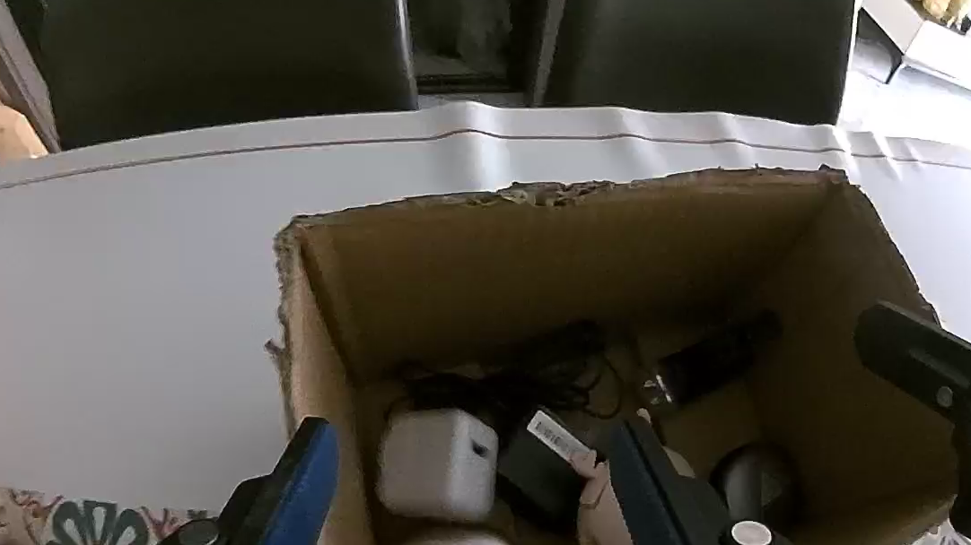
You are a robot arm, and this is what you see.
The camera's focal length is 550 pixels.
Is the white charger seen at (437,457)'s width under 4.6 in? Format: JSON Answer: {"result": true}
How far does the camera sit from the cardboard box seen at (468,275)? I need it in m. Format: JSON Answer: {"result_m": 0.209}
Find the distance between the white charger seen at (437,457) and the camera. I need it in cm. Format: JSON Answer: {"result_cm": 23.0}
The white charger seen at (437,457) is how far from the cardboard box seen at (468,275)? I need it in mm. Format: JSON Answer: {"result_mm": 82}
